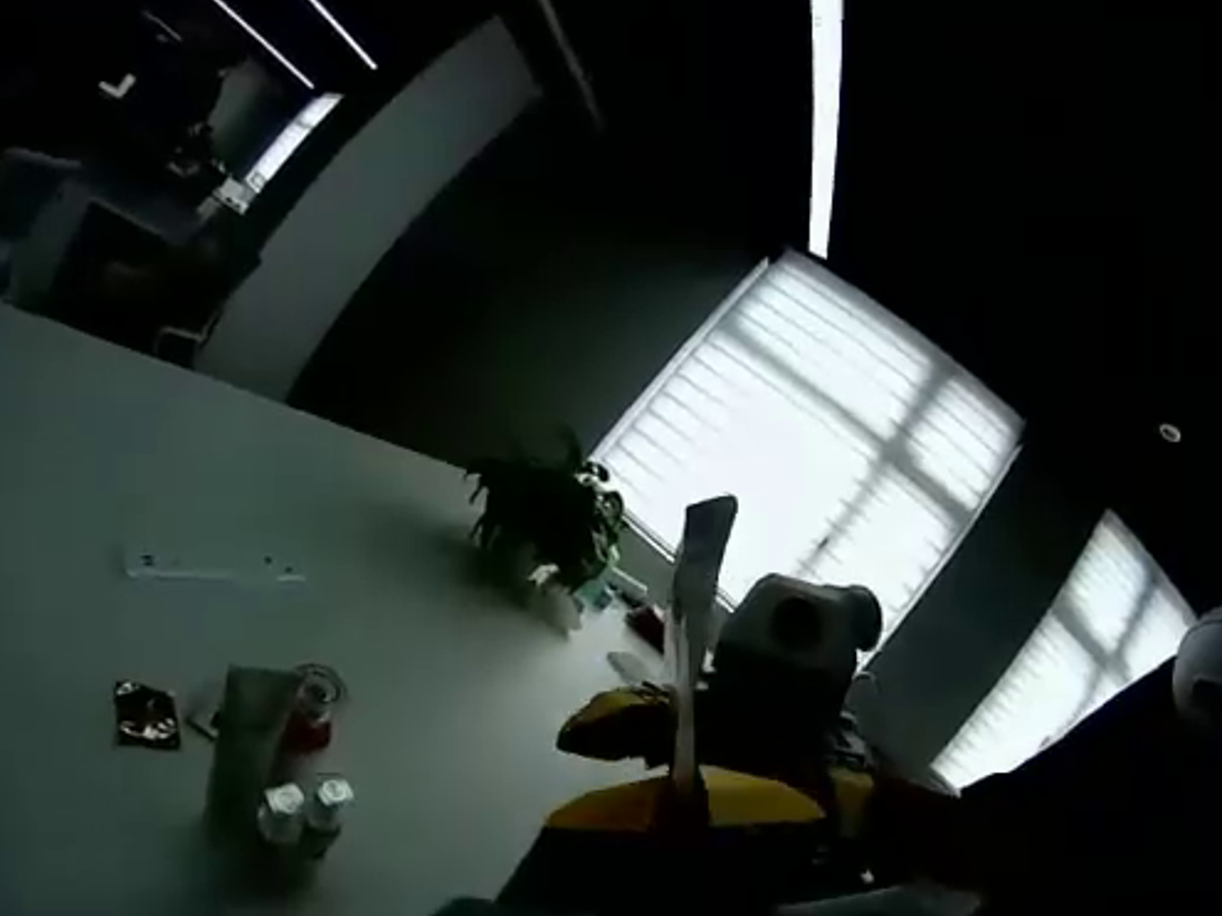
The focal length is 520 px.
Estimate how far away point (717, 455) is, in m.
2.681
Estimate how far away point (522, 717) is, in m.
0.729
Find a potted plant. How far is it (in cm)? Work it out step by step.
Position in the image: (551, 522)
Endpoints: (492, 457), (600, 573)
Size in the image = sqrt((600 - 492)**2 + (573 - 457)**2) = 158 px
Actual size ~ 35.9 cm
Depth = focal length * actual size / size in the image = 520 * 35.9 / 158 = 118.2 cm
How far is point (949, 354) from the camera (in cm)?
244.7
